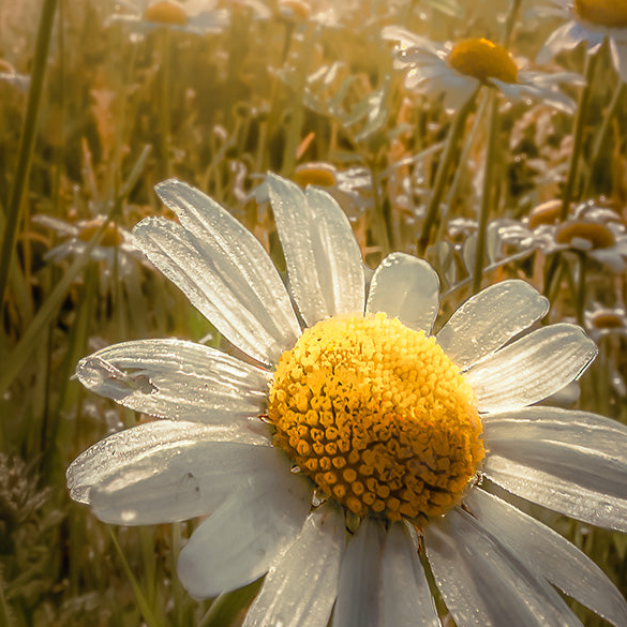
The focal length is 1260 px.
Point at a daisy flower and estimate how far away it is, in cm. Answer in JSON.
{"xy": [371, 474], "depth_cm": 9.3}
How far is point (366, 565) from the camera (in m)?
0.091
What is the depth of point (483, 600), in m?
0.092
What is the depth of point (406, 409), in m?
0.095
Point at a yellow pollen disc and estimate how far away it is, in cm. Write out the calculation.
Position in the image: (376, 416)
Edge pixels: (294, 346), (461, 491)
Size in the image = sqrt((461 - 294)^2 + (491 - 346)^2) = 221 px
Actual size ≈ 1.7 cm
Depth = focal length * actual size / size in the image = 1260 * 1.7 / 221 = 9.7 cm
